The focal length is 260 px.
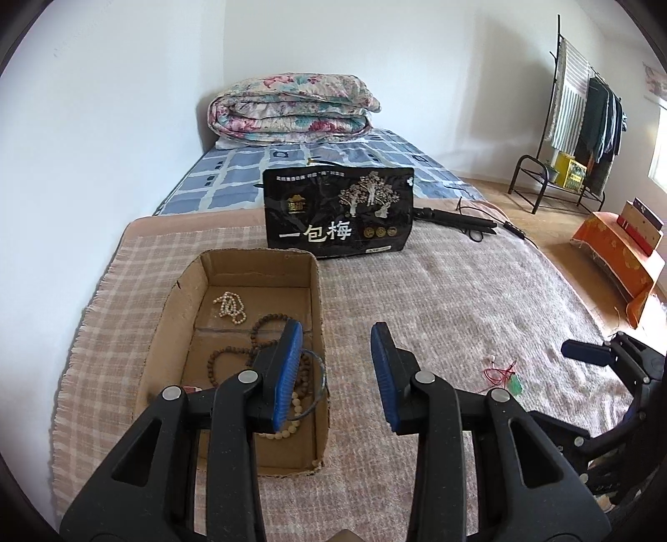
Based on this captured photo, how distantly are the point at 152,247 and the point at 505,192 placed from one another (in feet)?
7.312

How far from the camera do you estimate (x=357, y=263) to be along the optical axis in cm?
41.5

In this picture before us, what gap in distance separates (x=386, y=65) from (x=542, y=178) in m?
1.373

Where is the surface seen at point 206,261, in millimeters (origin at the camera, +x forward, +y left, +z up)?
(324, 176, 2)

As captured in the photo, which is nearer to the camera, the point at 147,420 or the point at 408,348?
the point at 147,420

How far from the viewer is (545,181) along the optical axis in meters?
1.306

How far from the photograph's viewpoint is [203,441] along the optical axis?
187mm

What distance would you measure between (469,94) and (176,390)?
2067 mm

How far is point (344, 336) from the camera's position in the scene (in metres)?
0.308

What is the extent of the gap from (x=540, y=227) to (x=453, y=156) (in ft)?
2.761

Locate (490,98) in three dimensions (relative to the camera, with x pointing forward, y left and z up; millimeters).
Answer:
(1376, -1179, 1240)

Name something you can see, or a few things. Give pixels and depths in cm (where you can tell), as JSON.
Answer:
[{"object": "clothes rack", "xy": [584, 125]}, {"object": "cream bead bracelet", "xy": [292, 429]}, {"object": "black snack bag", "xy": [340, 213], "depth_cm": 38.6}, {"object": "orange-covered stand", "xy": [617, 254]}, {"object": "green pendant", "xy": [502, 375], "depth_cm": 25.9}, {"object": "white bead string", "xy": [230, 307]}]

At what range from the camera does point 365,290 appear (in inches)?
14.50

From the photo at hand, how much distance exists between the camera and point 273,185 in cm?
33.9

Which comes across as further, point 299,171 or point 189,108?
point 189,108

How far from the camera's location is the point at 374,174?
0.363m

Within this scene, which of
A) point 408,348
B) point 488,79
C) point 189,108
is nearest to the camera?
point 408,348

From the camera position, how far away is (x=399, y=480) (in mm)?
175
